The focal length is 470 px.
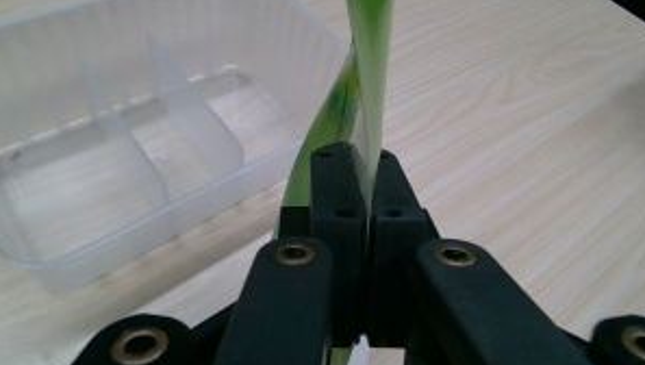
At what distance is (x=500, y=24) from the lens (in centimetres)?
53.5

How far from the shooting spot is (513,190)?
0.388 metres

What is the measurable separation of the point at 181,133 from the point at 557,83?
1.232 feet

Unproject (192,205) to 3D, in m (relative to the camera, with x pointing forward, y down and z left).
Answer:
(0.289, 0.014, 0.080)

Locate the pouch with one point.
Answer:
[372, 20]

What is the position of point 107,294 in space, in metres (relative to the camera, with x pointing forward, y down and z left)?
(0.286, 0.069, 0.132)

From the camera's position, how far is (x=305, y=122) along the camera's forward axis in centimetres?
38.8

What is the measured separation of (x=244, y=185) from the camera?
31.8 centimetres

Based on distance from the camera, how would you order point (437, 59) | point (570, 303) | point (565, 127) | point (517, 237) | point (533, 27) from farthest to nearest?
point (533, 27) → point (437, 59) → point (565, 127) → point (517, 237) → point (570, 303)

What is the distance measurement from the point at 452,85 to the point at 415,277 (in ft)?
1.344

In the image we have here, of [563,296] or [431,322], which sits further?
[563,296]

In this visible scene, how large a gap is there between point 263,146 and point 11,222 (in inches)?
7.05

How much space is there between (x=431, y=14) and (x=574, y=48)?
16.6 cm

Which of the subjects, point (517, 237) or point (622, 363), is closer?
point (622, 363)

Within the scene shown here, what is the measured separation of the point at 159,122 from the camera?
1.214ft

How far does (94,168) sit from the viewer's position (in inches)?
13.21

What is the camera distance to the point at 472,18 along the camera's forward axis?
20.92 inches

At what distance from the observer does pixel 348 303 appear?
0.087 m
